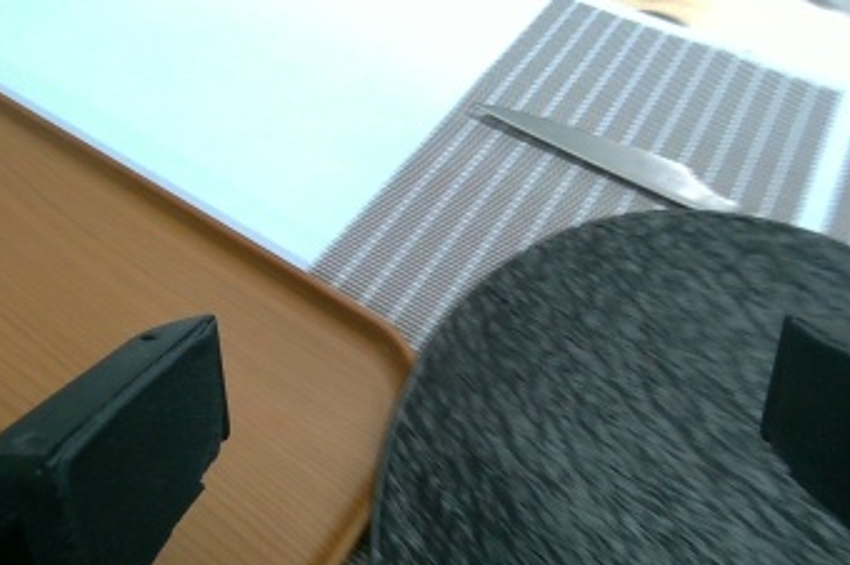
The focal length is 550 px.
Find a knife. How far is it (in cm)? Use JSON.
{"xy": [631, 163], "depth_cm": 23.3}
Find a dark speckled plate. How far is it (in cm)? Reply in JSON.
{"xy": [588, 481], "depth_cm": 15.5}
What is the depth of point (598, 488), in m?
0.154
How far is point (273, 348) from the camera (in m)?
0.185
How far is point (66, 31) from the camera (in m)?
0.274
